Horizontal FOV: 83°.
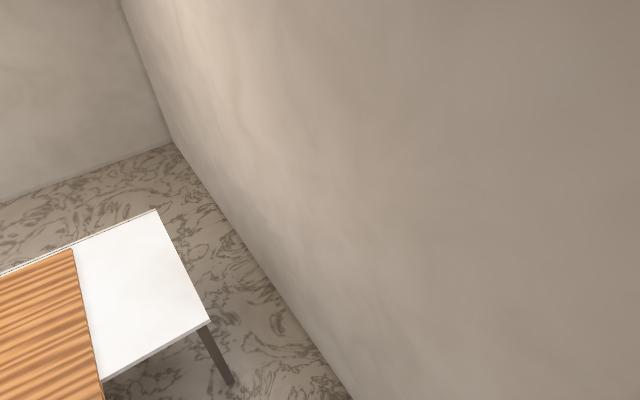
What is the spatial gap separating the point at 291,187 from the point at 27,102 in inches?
121.88

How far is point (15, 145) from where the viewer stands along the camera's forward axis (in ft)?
10.835

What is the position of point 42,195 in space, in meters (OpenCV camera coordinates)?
(-2.689, -0.044, 3.539)

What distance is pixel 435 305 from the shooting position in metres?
0.912

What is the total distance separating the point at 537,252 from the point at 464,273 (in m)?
0.196

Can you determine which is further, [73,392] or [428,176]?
[73,392]

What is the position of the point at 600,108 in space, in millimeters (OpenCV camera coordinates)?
(329, -107, 429)

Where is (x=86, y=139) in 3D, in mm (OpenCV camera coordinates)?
(-2307, -598, 3608)

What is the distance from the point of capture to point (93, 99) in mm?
3454

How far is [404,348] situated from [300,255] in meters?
0.701

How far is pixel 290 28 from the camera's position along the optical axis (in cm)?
94.5

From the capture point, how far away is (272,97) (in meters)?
1.231

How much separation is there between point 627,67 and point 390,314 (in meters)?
0.925

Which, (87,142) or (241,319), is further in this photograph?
(87,142)

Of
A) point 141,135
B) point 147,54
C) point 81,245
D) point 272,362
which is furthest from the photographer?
point 141,135

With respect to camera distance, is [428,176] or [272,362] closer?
[428,176]

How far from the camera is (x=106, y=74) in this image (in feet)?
11.163

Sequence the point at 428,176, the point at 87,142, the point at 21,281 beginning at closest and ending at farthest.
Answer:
the point at 428,176
the point at 21,281
the point at 87,142

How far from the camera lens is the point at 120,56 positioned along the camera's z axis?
3.388 metres

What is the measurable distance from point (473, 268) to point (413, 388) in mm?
725

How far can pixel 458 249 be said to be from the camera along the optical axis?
0.749 meters

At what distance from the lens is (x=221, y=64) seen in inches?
60.69

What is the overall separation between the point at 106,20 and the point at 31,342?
2.766 metres
